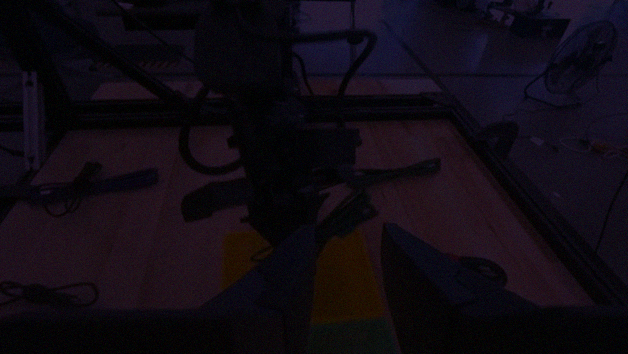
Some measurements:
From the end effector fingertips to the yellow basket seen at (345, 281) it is 0.31 m.
